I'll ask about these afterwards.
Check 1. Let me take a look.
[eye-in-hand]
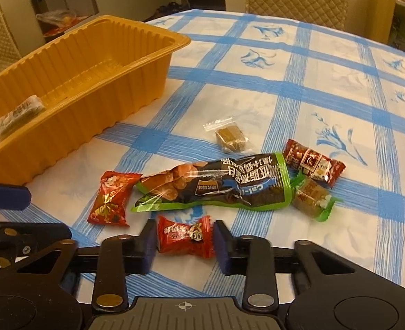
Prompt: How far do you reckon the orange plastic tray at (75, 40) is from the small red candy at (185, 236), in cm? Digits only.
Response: 32.5

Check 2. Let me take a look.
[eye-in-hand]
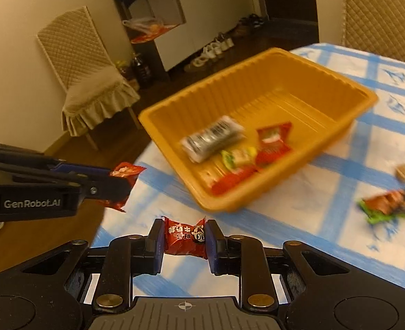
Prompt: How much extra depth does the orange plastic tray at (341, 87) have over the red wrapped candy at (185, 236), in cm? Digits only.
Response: 18.0

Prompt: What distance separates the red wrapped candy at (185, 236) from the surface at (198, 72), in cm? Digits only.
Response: 217.7

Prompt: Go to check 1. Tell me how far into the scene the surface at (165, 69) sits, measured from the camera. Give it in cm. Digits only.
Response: 24.2

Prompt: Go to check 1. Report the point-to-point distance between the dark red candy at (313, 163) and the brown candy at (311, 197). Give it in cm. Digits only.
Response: 3.1

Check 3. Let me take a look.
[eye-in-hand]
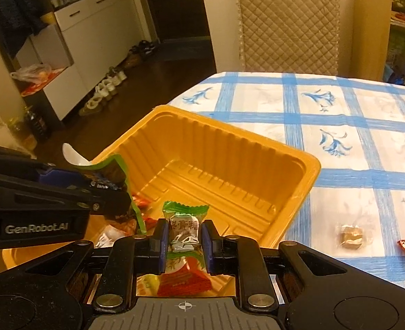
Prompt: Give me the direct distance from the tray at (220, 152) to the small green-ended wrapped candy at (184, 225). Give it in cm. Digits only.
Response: 15.8

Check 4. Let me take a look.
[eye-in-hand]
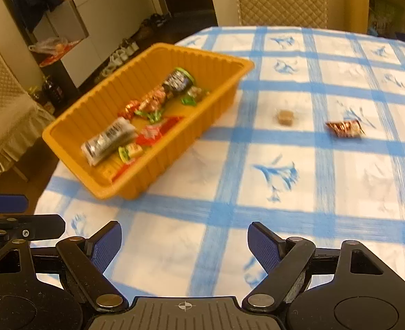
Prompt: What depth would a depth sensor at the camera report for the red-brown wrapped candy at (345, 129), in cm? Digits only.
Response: 29.4

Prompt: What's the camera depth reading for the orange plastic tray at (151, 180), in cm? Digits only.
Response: 31.1

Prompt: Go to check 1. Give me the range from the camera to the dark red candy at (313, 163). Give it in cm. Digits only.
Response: 18.2

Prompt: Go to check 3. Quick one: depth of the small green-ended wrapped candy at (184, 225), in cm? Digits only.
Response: 14.1

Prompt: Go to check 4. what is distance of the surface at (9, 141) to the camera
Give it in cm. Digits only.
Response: 126.4

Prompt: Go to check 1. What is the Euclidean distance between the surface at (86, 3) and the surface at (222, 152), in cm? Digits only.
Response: 221.1

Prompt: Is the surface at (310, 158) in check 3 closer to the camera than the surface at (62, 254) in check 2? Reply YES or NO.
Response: NO

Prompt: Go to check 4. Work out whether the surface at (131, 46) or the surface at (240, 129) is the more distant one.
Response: surface at (131, 46)

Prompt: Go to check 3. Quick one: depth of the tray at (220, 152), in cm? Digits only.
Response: 28.8

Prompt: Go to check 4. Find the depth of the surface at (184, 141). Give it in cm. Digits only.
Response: 31.8

